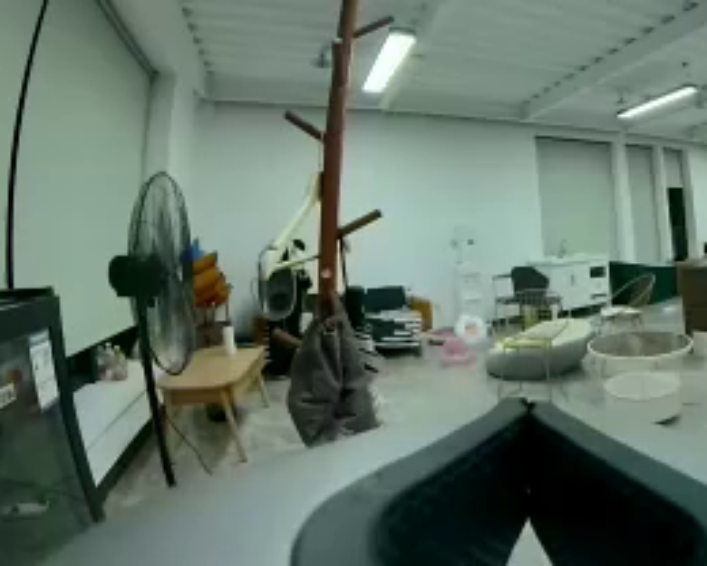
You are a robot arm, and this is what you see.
Checking: how far is the surface at x=526, y=376 from my camera right now? Tell me briefly.
=> Close to 282 centimetres.
Checking: how far is the umbrella at x=330, y=371 from my camera right now? Tell me briefly.
=> Close to 68 centimetres.
Checking: how far is the surface at x=316, y=327 from my camera right now? Tell me briefly.
=> Close to 72 centimetres.
Checking: how far is the surface at x=254, y=365 from my camera right now? Tell me briefly.
=> Close to 275 centimetres.
